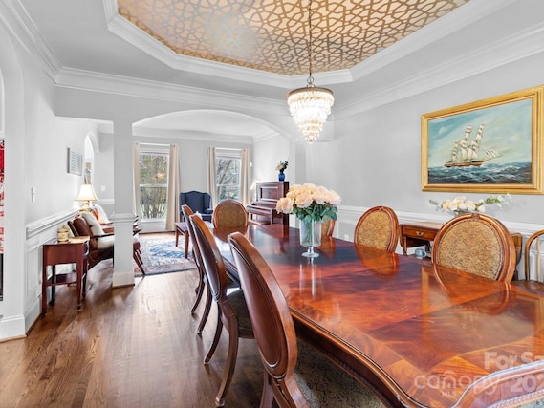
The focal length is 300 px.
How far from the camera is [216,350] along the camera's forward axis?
2305 millimetres

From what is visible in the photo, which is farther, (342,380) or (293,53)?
(293,53)

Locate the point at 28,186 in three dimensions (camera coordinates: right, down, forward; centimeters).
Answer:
(-209, -15, 262)

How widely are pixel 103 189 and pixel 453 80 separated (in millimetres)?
6855

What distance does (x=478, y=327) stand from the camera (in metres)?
0.94

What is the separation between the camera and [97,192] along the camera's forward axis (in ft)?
22.3

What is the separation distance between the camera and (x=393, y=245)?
2.20 meters

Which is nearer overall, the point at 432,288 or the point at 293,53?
the point at 432,288

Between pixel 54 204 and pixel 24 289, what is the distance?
4.33 feet

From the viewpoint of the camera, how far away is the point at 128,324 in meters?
2.70

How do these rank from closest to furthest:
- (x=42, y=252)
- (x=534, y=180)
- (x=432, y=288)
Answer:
(x=432, y=288), (x=534, y=180), (x=42, y=252)

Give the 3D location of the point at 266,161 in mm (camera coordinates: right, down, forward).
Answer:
(-143, -1110, 7781)

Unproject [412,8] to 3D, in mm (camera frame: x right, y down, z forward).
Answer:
(1141, -1589, 2422)

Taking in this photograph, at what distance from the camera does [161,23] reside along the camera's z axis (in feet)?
8.74

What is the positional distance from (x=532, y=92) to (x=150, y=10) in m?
3.24

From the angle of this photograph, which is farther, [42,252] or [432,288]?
[42,252]

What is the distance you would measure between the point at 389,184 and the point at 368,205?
470 millimetres

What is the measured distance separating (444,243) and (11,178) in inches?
127

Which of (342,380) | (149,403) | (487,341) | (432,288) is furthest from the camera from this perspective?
(149,403)

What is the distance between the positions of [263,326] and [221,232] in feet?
6.35

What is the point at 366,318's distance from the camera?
40.6 inches

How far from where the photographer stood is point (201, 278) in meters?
2.81

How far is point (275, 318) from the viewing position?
2.93ft
